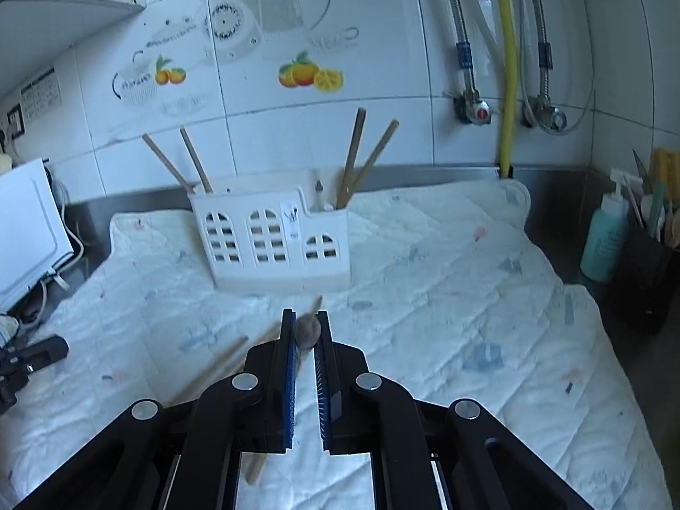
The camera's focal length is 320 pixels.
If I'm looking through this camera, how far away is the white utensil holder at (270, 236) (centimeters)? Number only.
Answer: 38
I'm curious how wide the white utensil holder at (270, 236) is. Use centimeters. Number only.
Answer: 19
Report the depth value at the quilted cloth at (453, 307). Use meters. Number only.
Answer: 0.34
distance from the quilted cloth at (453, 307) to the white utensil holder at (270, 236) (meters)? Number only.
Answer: 0.23
